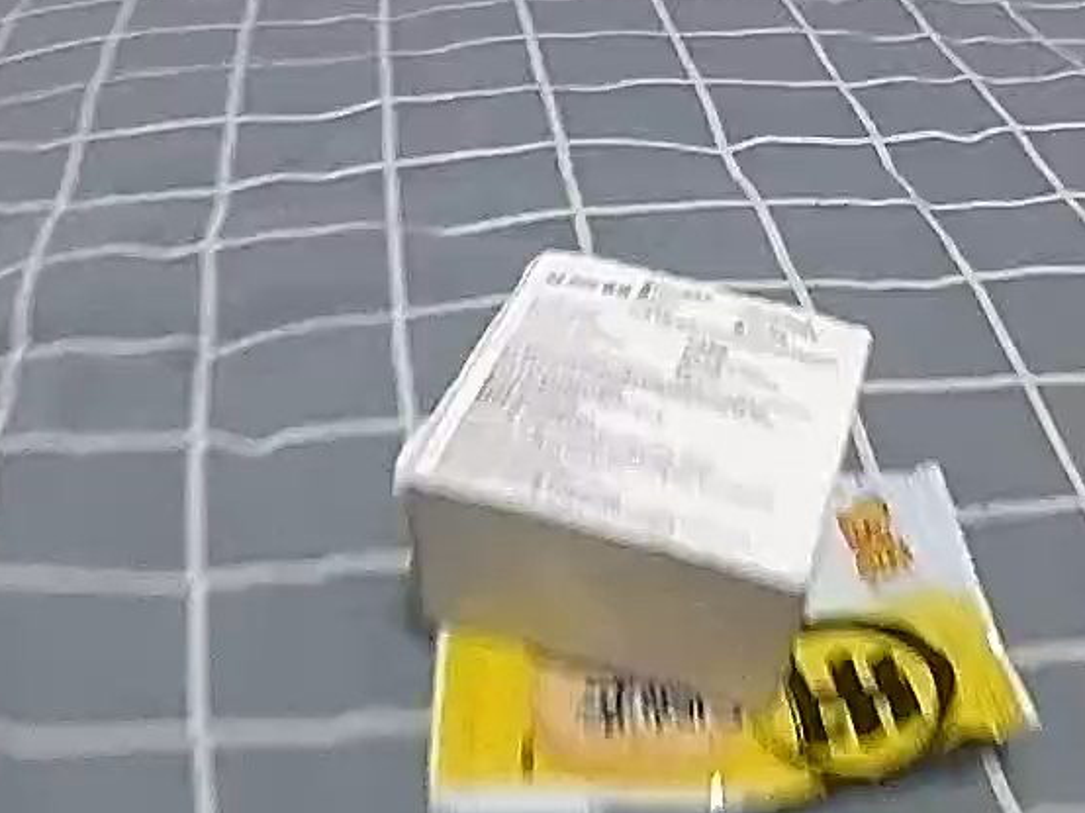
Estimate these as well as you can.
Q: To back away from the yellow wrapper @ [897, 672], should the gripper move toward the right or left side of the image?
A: Left.
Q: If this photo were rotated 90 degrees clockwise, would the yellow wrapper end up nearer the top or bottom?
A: Bottom.
